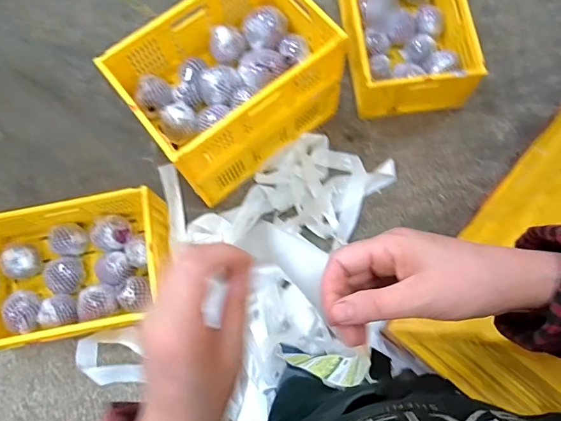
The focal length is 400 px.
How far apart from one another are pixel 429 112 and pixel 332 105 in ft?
1.22

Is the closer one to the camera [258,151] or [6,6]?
[258,151]

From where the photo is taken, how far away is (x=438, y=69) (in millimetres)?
1445

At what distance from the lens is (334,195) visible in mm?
1437

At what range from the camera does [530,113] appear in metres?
1.48

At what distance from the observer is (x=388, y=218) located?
1386 millimetres

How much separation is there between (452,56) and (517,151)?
0.41 meters

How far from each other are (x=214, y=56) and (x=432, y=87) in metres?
0.73

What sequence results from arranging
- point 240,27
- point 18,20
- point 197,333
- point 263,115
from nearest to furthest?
1. point 197,333
2. point 263,115
3. point 240,27
4. point 18,20

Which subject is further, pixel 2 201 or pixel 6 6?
pixel 6 6

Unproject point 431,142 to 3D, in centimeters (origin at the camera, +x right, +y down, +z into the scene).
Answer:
(55.6, -24.8, 146.1)

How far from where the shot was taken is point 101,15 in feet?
5.60

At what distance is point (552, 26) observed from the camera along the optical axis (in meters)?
1.61

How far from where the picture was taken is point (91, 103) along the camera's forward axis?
5.160 feet

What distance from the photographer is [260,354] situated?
2.919ft

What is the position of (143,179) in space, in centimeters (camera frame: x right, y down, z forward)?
(-50.9, -11.6, 151.0)

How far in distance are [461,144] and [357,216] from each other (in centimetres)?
48.1

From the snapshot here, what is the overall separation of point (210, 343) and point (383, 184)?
4.172ft

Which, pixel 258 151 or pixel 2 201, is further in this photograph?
pixel 2 201

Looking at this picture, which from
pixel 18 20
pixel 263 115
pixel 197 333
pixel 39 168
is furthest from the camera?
pixel 18 20

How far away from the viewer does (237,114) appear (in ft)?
3.67

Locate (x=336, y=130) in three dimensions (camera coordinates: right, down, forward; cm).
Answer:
(20.9, -29.9, 149.2)

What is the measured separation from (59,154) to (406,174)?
1265mm
